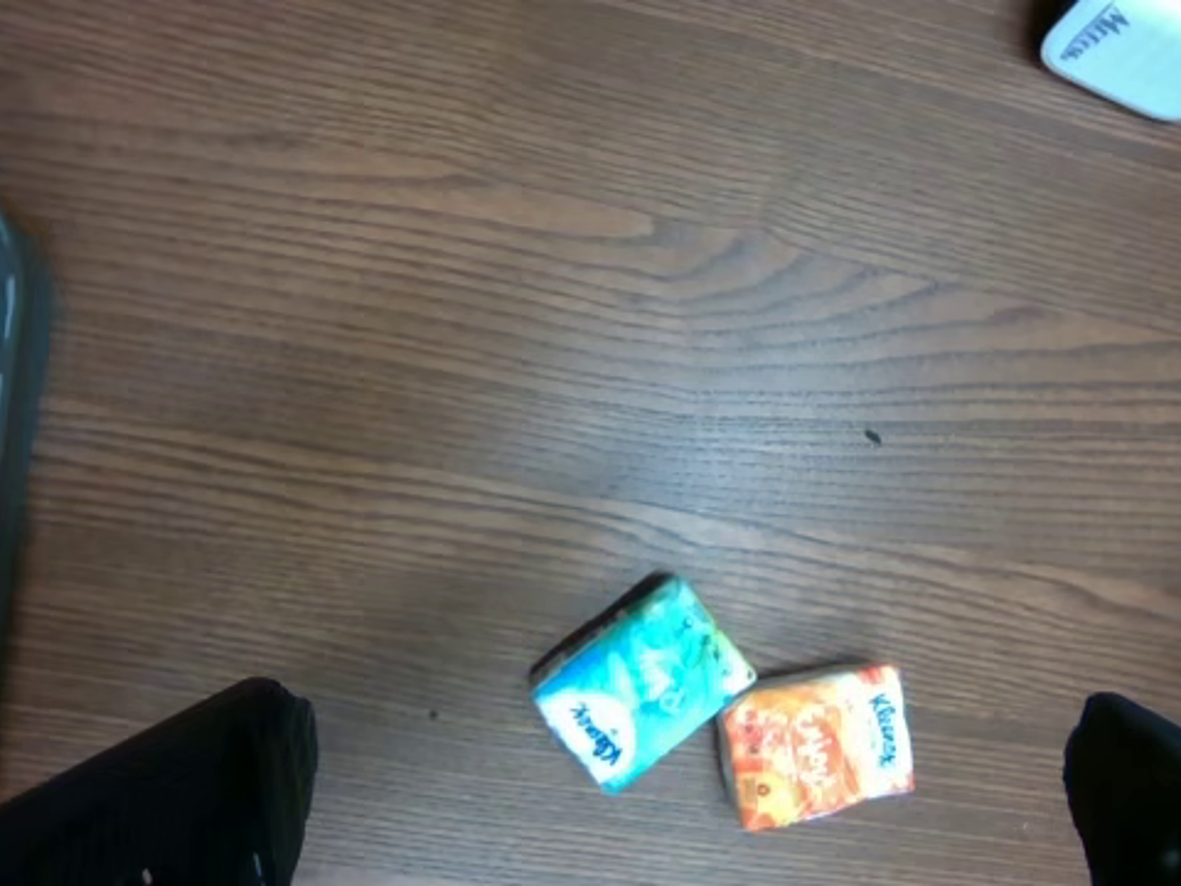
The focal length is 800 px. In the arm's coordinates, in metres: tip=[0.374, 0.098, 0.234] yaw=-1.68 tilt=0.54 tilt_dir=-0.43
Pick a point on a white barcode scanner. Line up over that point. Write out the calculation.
White barcode scanner: pixel (1167, 57)
Where the gripper would land: (573, 556)
Error right in the image: about 0.251 m
Error up in the image: about 0.217 m
Image right, in the arm's axes = (cos(yaw), sin(yaw)) = (cos(-1.68), sin(-1.68)) = (-0.109, -0.994)
Image up, in the arm's axes = (-sin(yaw), cos(yaw)) = (0.994, -0.109)
Move = error right * image right + error up * image up = 0.251 * (-0.109, -0.994) + 0.217 * (0.994, -0.109) = (0.188, -0.273) m
Goal = tip + move = (0.374, 0.098) + (0.188, -0.273) = (0.562, -0.175) m
Length of the move = sqrt(0.188^2 + (-0.273)^2) = 0.331 m
Lined up before the move (within 0.02 m)? 0.331 >= 0.02, so no
